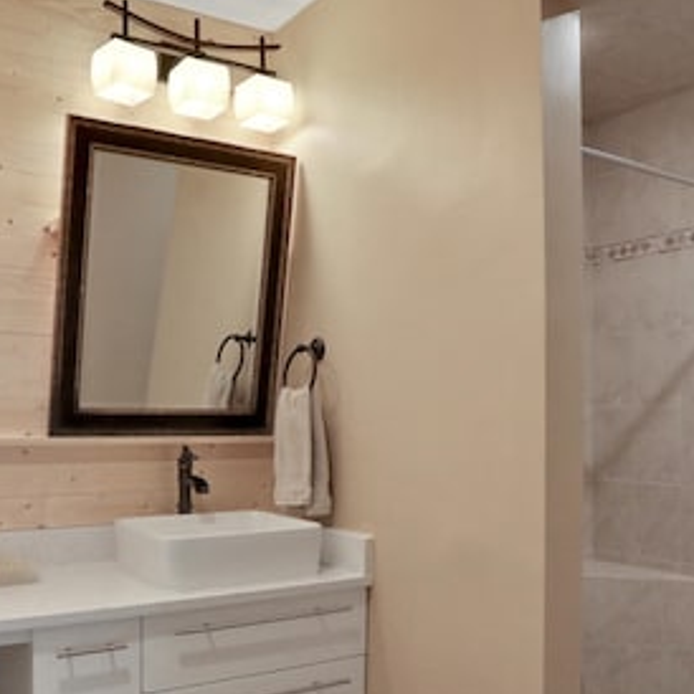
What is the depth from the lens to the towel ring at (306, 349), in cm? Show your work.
Edge pixels: (321, 337), (282, 387)
Physical size parallel to the image plane ≈ 19.5 cm
Size in the image = sqrt((321 - 282)^2 + (387 - 337)^2) = 63 px
Focal length ≈ 810 px
Depth = focal length * physical size / size in the image = 810 * 19.5 / 63 = 250.7 cm
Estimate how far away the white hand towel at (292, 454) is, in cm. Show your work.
Edge pixels: (292, 386), (292, 509)
Physical size parallel to the image plane ≈ 36.4 cm
Size in the image = 509 - 386 = 123 px
Depth = focal length * physical size / size in the image = 810 * 36.4 / 123 = 239.7 cm
